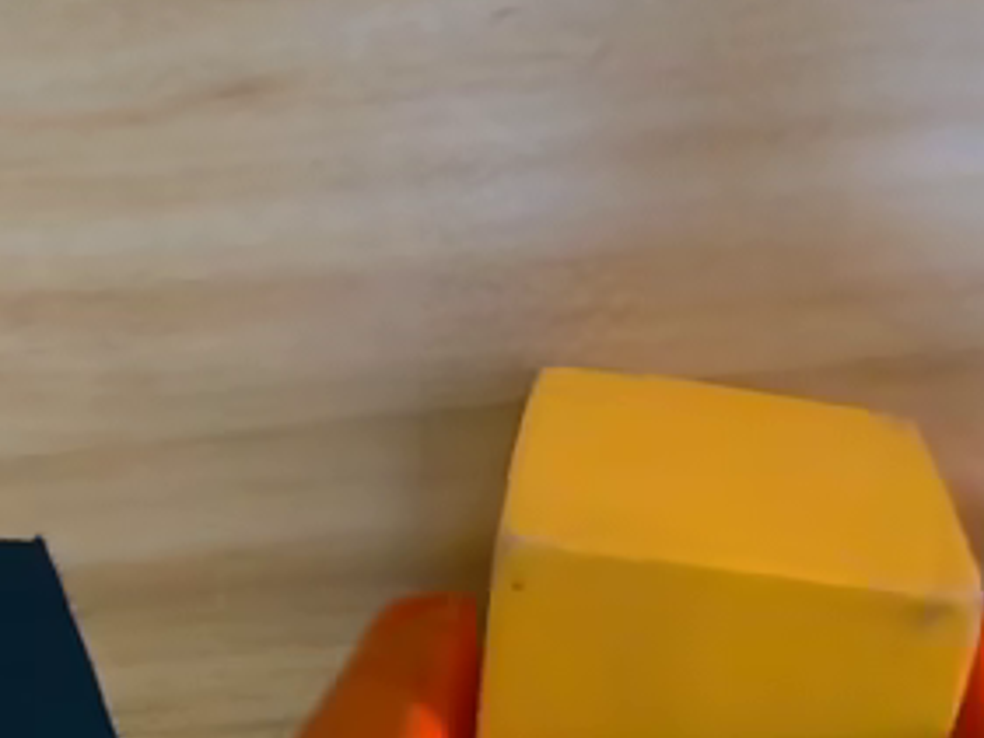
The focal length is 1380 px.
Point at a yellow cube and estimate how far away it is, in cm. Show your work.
Pixel: (733, 589)
Edges: (488, 641), (957, 700)
Size in pixels = √((957 − 488)² + (700 − 641)²) = 473 px
True size ≈ 3.9 cm
Distance = focal length × true size ÷ size in pixels = 1380 × 3.9 ÷ 473 = 11.4 cm
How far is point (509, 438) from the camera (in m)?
0.143
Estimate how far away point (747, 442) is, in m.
0.128
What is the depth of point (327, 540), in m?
0.150
